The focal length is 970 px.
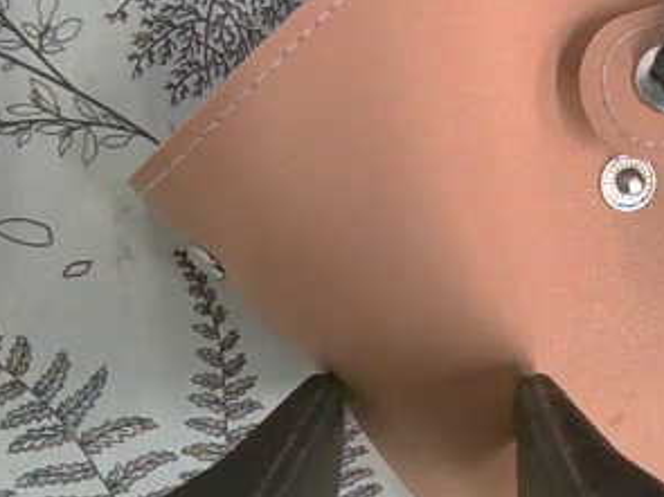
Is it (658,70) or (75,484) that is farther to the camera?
(75,484)

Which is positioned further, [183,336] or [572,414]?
[183,336]

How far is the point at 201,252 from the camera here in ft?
0.50

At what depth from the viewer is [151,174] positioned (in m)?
0.14

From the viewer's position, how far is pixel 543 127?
0.14 meters

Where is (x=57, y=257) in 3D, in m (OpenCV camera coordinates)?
(-0.040, 0.001, 0.150)

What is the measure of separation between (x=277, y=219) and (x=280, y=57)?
2.3cm

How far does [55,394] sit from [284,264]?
41 mm

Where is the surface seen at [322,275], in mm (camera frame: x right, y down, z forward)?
(-1, 4, 145)

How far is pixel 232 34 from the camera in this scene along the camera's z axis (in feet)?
0.50

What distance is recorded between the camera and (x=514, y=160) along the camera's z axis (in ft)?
0.47

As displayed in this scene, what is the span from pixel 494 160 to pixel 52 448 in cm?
8.0

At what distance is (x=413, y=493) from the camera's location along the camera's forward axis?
0.15 meters

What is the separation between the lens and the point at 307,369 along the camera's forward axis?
0.16 metres

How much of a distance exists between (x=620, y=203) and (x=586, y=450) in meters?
0.05

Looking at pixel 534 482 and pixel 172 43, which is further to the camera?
pixel 172 43

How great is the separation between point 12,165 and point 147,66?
24 millimetres

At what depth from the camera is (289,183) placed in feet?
0.47

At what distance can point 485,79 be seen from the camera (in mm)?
140

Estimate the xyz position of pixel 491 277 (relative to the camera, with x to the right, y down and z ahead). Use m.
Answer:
(0.024, 0.004, 0.145)

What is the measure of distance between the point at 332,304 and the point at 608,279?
4.2 cm
